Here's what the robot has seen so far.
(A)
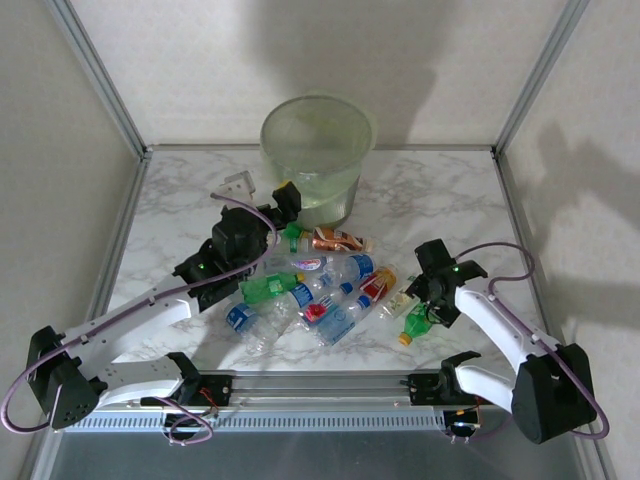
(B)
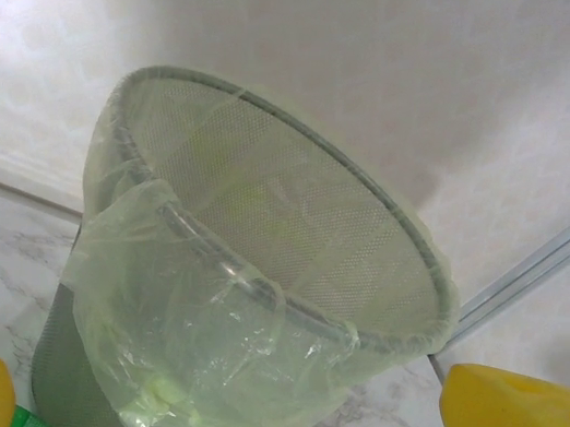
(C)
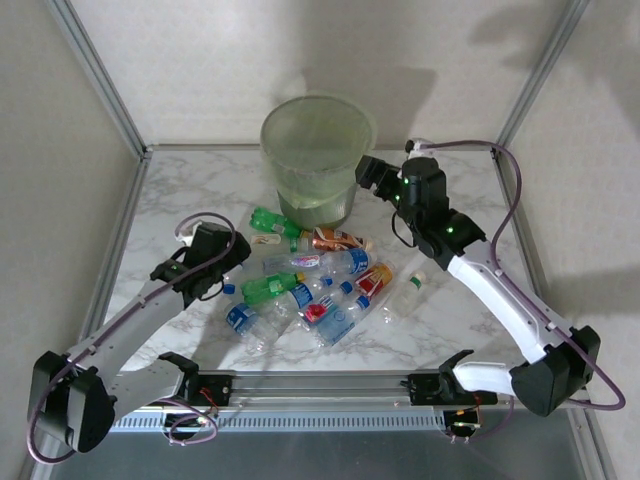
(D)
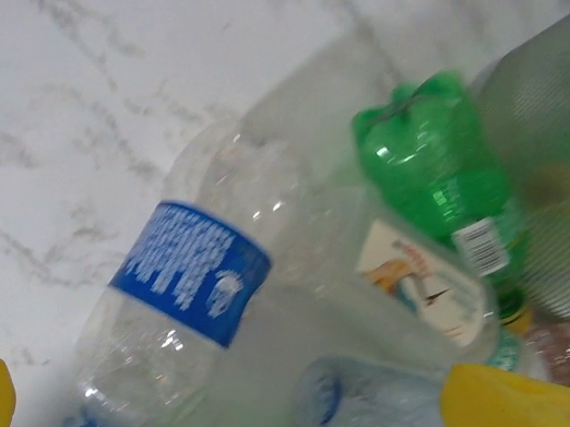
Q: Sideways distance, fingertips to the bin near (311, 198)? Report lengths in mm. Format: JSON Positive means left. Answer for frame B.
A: {"left_mm": -79}
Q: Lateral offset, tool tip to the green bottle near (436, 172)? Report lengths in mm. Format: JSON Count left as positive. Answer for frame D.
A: {"left_mm": -101}
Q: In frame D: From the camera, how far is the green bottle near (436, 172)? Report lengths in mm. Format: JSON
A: {"answer_mm": 207}
